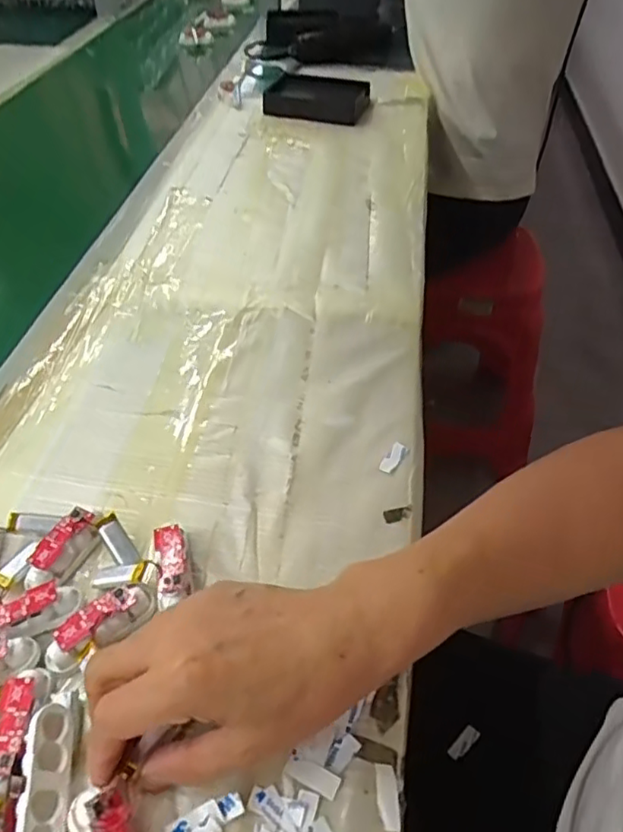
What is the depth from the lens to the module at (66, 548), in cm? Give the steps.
Opposite edges: (96, 515), (25, 589)
Real size parallel to the image plane ≈ 6.2 cm
Size in the image = √((96 - 25)² + (589 - 515)²) = 103 px
Focal length ≈ 610 px
Distance from the camera = focal length × real size / size in the image = 610 × 6.2 / 103 = 36.7 cm
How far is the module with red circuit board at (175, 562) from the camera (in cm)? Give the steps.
Opposite edges: (170, 525), (175, 604)
Real size parallel to the image plane ≈ 4.8 cm
Size in the image = √((175 - 170)² + (604 - 525)²) = 79 px
Distance from the camera = focal length × real size / size in the image = 610 × 4.8 / 79 = 37.1 cm
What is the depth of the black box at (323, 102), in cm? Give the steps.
Opposite edges: (262, 93), (369, 104)
Real size parallel to the image plane ≈ 16.4 cm
Size in the image = √((369 - 262)² + (104 - 93)²) = 108 px
Distance from the camera = focal length × real size / size in the image = 610 × 16.4 / 108 = 92.6 cm
